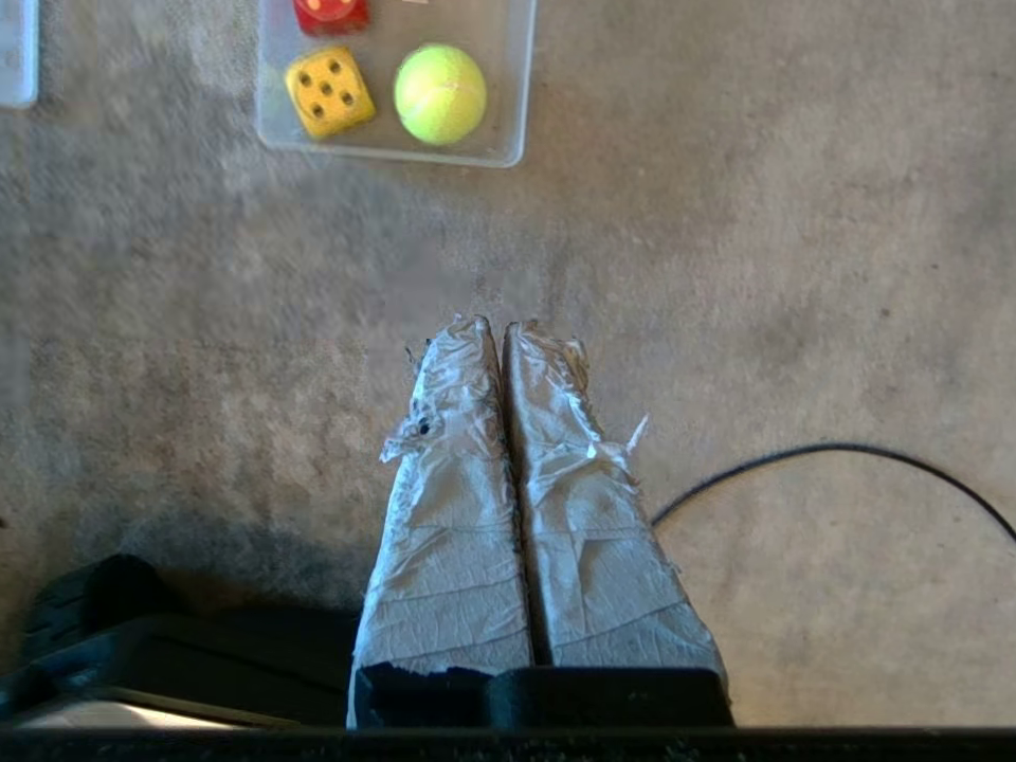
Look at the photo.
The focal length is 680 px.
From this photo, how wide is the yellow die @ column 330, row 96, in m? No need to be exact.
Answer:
~0.05 m
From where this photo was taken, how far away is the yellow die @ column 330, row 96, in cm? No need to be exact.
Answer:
~48 cm
